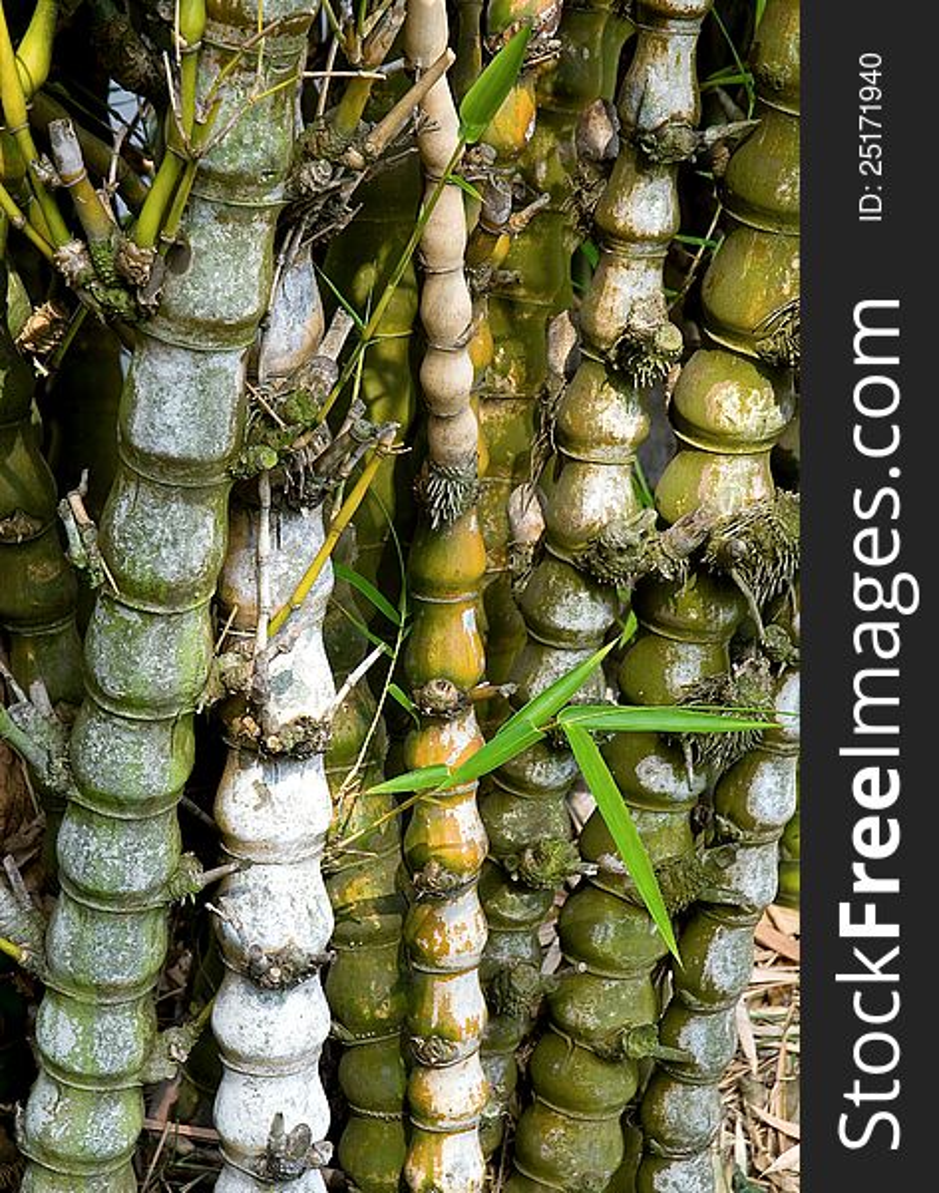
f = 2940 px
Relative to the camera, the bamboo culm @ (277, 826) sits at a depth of 166.1cm.
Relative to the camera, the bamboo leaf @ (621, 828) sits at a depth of 162.6cm.
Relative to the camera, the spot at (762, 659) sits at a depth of 184.0cm.
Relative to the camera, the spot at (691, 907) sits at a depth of 194.8cm.
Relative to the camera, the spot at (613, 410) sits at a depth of 176.7cm.
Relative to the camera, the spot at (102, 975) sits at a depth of 165.6cm.
